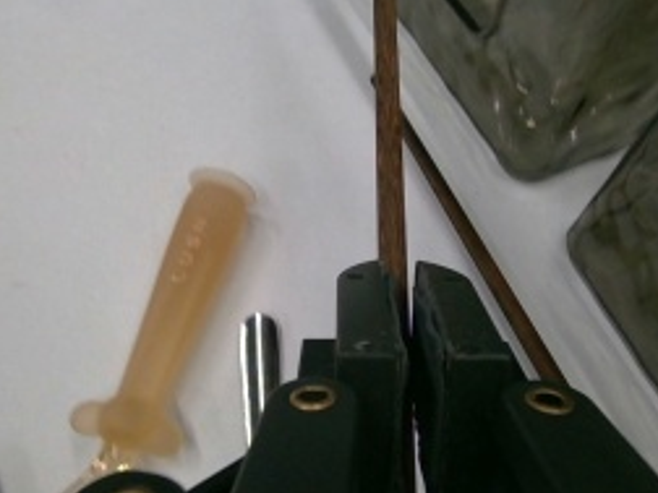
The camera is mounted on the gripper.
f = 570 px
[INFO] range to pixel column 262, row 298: 166mm.
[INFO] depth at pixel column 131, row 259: 173mm.
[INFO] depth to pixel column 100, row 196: 184mm.
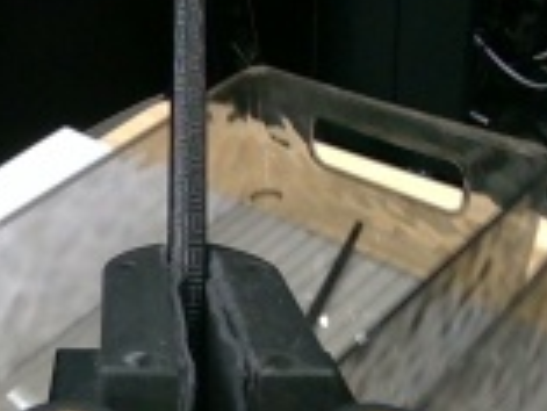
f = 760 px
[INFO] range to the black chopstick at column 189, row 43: 99mm.
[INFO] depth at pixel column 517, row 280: 339mm.
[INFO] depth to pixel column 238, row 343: 79mm.
